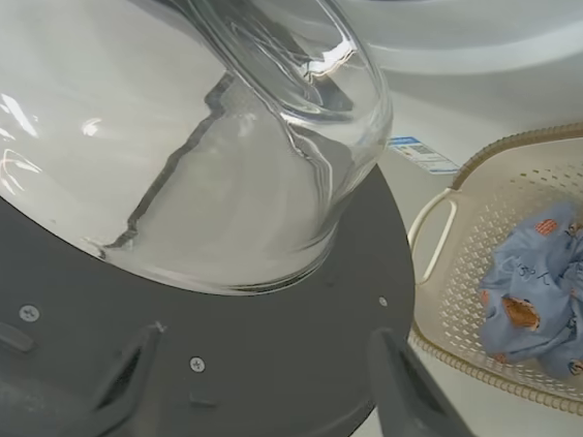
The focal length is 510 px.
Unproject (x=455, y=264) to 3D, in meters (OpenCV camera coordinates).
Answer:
(0.168, 0.049, 0.536)

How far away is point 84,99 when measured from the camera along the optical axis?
22.3 cm

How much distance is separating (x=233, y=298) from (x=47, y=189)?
0.329 feet

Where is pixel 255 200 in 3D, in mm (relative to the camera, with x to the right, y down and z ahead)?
(-18, -8, 258)

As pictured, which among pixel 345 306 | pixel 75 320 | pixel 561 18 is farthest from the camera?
pixel 561 18

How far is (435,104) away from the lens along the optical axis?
541 mm

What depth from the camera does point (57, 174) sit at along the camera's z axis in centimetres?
21.9

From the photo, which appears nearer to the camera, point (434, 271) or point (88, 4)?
point (88, 4)

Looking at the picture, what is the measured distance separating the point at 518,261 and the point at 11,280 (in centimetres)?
41.2

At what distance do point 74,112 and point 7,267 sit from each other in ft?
0.242

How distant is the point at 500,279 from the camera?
1.610 feet

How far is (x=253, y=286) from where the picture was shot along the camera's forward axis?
10.33 inches

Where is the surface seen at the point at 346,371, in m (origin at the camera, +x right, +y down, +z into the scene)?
(0.029, 0.082, 0.269)

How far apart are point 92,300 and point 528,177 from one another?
458 millimetres

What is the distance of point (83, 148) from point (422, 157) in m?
0.570

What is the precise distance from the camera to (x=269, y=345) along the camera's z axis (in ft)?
0.821

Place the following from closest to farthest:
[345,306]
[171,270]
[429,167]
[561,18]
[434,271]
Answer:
[171,270]
[345,306]
[561,18]
[434,271]
[429,167]

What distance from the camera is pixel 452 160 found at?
685 mm

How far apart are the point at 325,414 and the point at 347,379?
1.02 inches

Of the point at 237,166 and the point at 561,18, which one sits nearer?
the point at 237,166

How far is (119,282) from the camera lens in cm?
21.9

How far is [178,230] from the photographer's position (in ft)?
0.788

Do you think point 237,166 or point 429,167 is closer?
point 237,166
